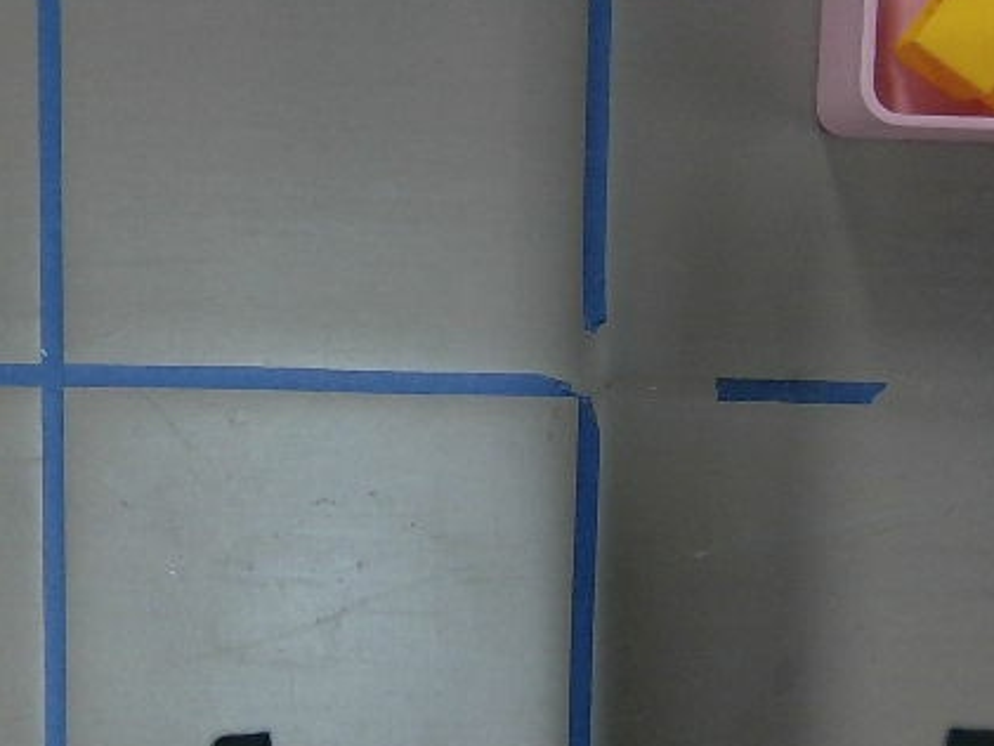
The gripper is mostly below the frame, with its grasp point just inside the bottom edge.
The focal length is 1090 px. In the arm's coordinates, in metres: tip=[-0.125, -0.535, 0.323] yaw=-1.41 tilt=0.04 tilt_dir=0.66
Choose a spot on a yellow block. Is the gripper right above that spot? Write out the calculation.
Yellow block: pixel (992, 10)
Going straight down, the gripper lands at: (572, 426)
Offset right in the picture ≈ 0.170 m
Offset up in the picture ≈ 0.171 m
Picture right, in the arm's axes = (cos(yaw), sin(yaw)) = (cos(-1.41), sin(-1.41)) = (0.160, -0.987)
Picture up, in the arm's axes = (-sin(yaw), cos(yaw)) = (0.987, 0.160)
Move = offset right * picture right + offset up * picture up = 0.170 * (0.160, -0.987) + 0.171 * (0.987, 0.160) = (0.196, -0.140) m
New position = tip + move = (-0.125, -0.535) + (0.196, -0.140) = (0.071, -0.675) m
Distance to move = sqrt(0.196^2 + (-0.140)^2) = 0.241 m
Lined up (within 0.02 m)? 0.241 >= 0.02, so no
